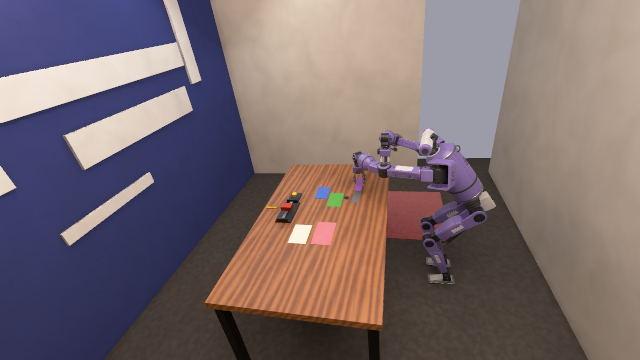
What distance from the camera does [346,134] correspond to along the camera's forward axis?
160.30 inches

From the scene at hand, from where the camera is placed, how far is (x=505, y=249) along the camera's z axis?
9.127ft

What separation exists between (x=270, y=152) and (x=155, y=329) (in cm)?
268.1

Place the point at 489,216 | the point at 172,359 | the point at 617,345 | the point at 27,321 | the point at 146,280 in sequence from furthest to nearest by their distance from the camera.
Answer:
the point at 489,216 → the point at 146,280 → the point at 172,359 → the point at 27,321 → the point at 617,345

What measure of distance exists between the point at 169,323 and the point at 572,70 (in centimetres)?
368.0

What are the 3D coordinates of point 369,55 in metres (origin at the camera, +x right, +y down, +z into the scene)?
(0.583, -1.467, 3.499)

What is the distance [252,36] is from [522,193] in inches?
137.49

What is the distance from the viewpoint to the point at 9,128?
172.5 centimetres

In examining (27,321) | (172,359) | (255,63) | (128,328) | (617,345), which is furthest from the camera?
(255,63)

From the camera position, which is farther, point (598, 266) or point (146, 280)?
point (146, 280)

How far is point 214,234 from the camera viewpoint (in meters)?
3.500

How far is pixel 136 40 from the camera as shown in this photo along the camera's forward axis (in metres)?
2.563

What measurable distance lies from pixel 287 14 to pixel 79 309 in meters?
3.428

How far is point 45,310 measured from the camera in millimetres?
1912

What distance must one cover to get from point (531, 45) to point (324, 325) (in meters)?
3.096

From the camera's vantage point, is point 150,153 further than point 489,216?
No

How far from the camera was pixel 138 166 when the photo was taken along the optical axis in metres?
2.595

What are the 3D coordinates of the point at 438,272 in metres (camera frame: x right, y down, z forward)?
(1.055, 0.824, 2.644)

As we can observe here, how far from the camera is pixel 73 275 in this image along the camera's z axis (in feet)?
6.816

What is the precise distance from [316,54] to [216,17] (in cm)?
131.7

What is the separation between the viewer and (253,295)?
67.22 inches

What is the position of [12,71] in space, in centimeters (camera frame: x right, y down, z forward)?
(-179.8, -63.5, 173.6)

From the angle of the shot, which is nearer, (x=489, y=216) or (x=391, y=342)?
(x=391, y=342)
